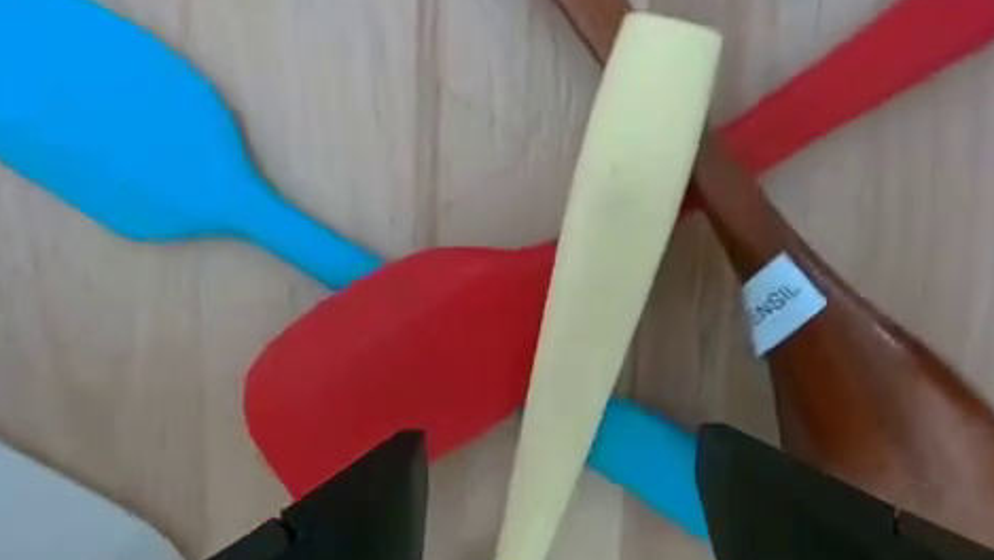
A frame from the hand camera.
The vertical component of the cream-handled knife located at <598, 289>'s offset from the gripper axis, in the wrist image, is 2.5cm up.
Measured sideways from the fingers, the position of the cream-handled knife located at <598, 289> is 0.6cm to the right.
